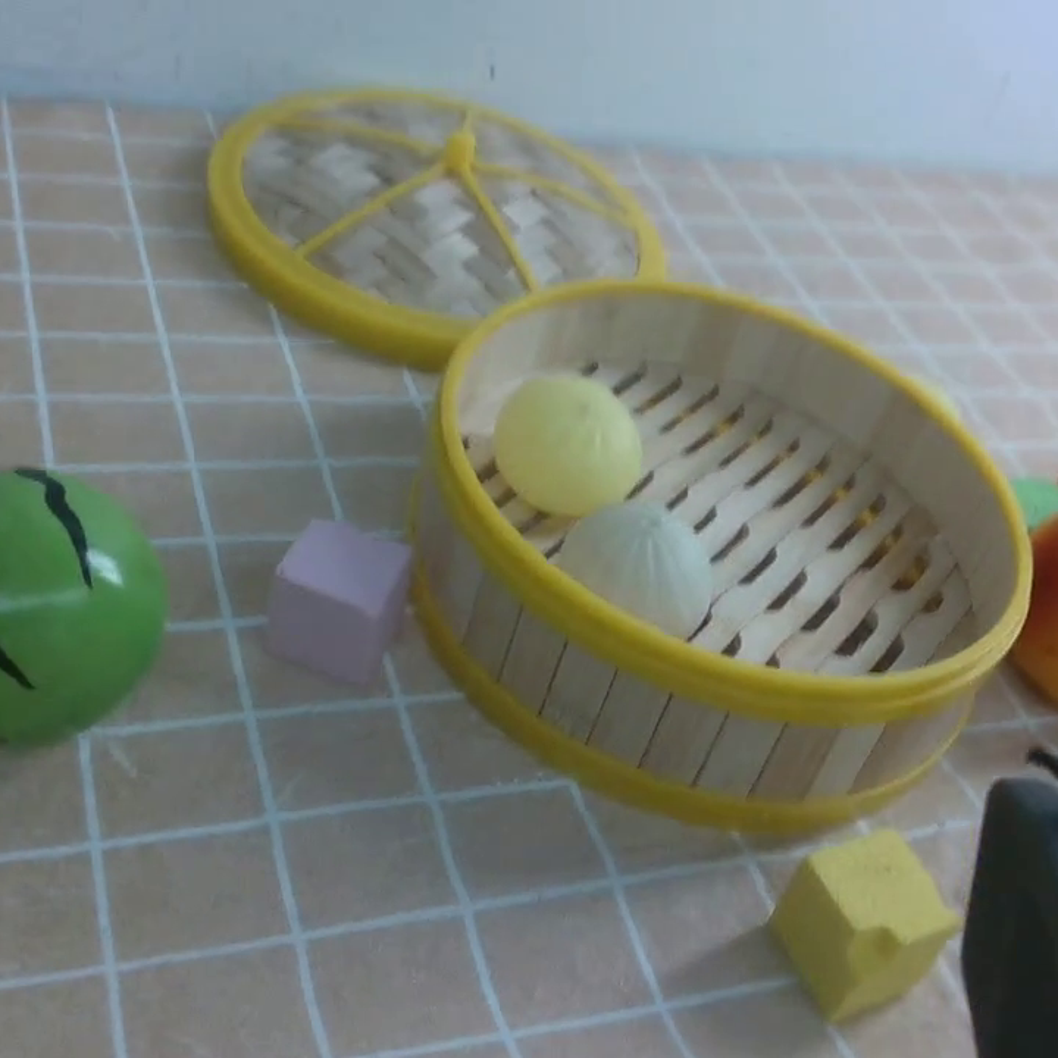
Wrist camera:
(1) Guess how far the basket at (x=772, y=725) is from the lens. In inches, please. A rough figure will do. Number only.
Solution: 15
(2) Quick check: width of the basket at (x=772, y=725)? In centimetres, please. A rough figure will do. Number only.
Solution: 19
